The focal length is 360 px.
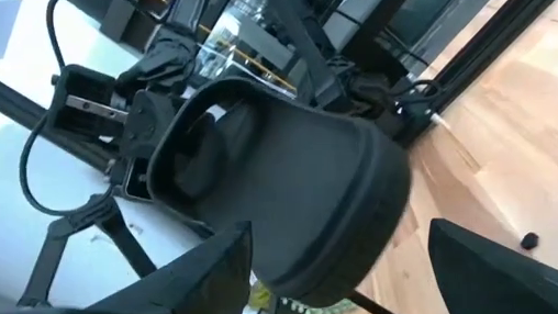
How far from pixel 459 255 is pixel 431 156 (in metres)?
0.454

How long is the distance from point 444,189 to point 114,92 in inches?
14.90

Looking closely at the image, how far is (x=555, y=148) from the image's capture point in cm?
31.8

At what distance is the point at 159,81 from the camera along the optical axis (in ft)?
1.067

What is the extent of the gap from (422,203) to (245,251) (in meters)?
0.408

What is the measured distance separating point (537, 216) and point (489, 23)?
1.271 ft

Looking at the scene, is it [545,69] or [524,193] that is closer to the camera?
[524,193]

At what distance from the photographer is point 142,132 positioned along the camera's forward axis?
0.315 meters

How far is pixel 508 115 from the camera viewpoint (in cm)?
40.6

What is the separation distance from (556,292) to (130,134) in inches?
12.56

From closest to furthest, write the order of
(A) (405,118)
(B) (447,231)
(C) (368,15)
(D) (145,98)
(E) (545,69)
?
1. (B) (447,231)
2. (D) (145,98)
3. (E) (545,69)
4. (A) (405,118)
5. (C) (368,15)

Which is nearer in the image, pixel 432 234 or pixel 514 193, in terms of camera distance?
pixel 432 234

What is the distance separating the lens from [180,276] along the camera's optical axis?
70mm

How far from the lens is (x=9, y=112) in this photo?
62.5 centimetres

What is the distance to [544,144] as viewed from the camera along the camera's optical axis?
333 mm

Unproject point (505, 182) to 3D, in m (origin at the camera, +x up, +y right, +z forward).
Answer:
(-0.027, 0.236, 0.348)

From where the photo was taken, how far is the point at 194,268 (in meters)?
0.073

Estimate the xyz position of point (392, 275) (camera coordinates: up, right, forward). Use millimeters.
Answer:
(-144, 139, 419)

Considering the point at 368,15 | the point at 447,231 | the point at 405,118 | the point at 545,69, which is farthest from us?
the point at 368,15

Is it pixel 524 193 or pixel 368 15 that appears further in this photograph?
pixel 368 15

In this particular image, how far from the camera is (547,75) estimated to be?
1.269 ft

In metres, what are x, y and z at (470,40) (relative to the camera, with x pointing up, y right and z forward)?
(0.196, 0.321, 0.575)

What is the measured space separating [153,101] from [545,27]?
1.605 ft
